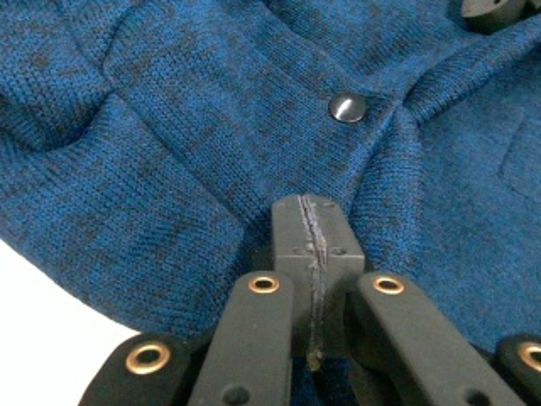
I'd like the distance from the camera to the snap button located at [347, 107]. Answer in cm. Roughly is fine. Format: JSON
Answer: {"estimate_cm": 12}
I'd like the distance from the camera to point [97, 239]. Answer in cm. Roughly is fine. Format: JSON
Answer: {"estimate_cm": 11}
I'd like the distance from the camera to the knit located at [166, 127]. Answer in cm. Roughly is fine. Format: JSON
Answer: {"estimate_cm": 12}
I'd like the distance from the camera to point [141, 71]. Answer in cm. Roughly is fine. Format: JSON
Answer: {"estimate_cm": 12}
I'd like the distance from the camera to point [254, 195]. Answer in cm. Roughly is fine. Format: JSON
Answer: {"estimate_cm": 11}
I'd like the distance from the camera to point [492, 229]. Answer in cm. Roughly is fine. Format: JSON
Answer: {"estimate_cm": 12}
